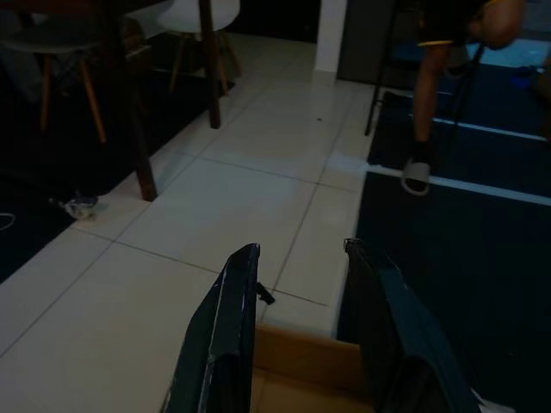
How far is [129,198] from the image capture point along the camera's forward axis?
1248 mm

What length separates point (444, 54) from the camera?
4.022 feet

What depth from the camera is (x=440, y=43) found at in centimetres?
121.9

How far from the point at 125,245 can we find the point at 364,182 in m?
0.89

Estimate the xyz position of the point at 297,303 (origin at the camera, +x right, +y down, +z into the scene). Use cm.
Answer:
(6.1, 26.9, 95.7)

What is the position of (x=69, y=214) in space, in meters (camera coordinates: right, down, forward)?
(-0.686, 0.034, 1.167)

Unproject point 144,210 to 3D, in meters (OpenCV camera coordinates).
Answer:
(-0.448, 0.020, 1.202)

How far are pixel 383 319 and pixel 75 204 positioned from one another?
1.21 meters

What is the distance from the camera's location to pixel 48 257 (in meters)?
1.03

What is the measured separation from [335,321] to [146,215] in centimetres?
70.1

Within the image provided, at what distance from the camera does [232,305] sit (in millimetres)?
77

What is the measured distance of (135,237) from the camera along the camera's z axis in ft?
3.63

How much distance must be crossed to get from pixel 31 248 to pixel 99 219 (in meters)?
0.20

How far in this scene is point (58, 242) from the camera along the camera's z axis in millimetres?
1079

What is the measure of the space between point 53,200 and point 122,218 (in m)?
0.21

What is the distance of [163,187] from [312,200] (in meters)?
0.55

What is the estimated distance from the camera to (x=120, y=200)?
4.062 feet

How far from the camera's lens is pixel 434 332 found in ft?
0.22
